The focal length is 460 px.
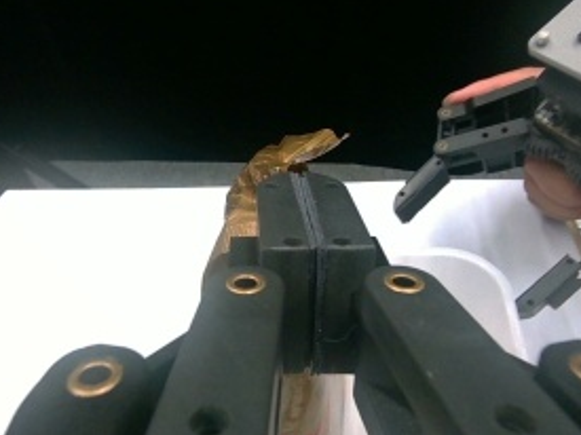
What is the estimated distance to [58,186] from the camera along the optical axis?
1.390m

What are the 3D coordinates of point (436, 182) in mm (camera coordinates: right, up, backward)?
(83, 20, -266)

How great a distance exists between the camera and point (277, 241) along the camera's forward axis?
0.288 feet

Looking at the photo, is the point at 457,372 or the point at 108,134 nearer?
the point at 457,372

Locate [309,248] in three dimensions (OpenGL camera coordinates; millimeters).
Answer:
(3, -6, -86)

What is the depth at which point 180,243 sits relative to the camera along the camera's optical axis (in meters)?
0.388

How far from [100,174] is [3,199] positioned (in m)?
1.111

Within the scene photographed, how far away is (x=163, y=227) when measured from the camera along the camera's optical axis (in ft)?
1.333

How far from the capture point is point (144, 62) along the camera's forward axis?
1.101 meters

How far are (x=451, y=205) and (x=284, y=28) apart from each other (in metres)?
0.778

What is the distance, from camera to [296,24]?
3.312ft

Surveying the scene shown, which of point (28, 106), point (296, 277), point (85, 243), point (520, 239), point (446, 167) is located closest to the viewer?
point (296, 277)

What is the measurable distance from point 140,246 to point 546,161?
0.306 meters

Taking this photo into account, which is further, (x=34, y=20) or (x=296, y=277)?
(x=34, y=20)

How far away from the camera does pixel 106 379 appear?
0.059 metres

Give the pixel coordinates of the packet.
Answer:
(282,161)

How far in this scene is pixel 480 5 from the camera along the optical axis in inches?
37.59

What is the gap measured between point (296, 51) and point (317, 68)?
2.48 inches
